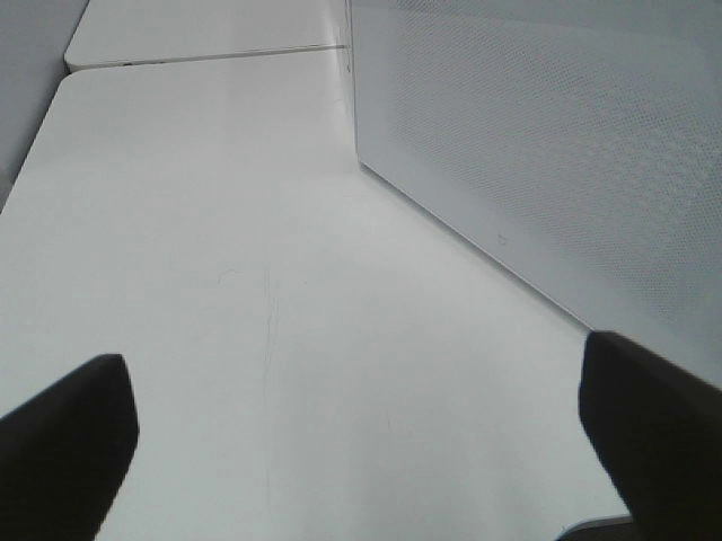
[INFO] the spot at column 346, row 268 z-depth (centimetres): 45.9
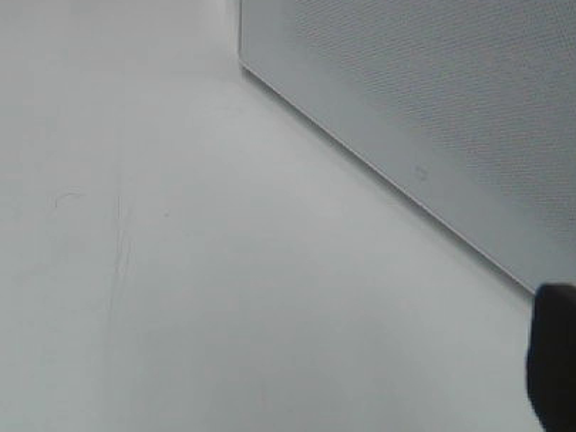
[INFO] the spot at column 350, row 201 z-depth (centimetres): 46.3
